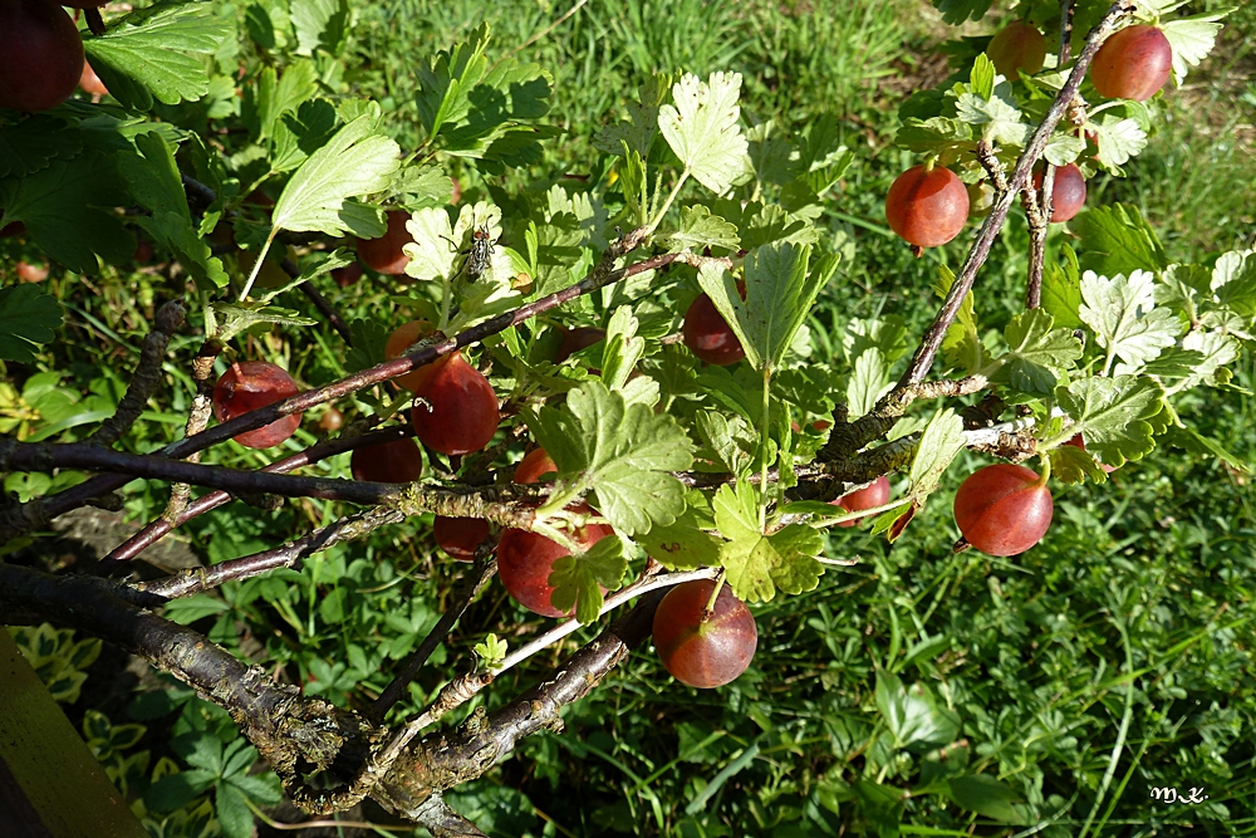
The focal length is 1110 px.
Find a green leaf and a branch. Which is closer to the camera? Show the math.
Green leaf: at (617, 456), depth ≈ 18.6 cm
Branch: at (347, 385), depth ≈ 21.6 cm
Depths: 18.6 < 21.6
Closer to the camera: green leaf
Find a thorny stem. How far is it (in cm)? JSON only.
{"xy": [225, 496], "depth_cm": 24.1}
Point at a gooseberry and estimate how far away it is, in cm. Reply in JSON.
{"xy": [539, 562], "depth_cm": 21.6}
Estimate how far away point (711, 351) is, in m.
0.274
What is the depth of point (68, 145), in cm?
24.7
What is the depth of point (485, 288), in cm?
23.2
